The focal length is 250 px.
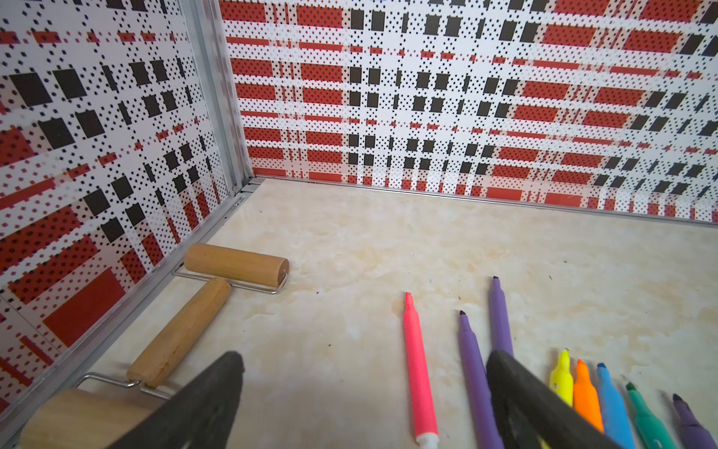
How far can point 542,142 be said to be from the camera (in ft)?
1.457

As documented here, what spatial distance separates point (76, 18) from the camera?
0.230 meters

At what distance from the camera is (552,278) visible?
12.07 inches

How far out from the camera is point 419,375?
201 millimetres

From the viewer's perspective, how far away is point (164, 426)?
2.39 inches

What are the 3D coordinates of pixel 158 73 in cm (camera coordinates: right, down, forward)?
(-25.8, -17.6, 31.7)

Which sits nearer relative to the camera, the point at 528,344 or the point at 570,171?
the point at 528,344

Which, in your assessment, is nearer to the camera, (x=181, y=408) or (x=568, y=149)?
(x=181, y=408)

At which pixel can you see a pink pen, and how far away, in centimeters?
(417, 369), 20.6 centimeters

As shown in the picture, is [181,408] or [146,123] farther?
[146,123]

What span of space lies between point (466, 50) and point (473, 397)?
418 millimetres

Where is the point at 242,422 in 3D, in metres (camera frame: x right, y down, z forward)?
(-0.084, 0.131, 0.175)

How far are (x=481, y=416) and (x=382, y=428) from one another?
0.071m

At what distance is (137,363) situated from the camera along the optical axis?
178 millimetres

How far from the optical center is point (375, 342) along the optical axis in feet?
0.747

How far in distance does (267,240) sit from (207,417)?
266 millimetres

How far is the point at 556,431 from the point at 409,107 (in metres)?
0.436

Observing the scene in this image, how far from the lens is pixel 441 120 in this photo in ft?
1.438
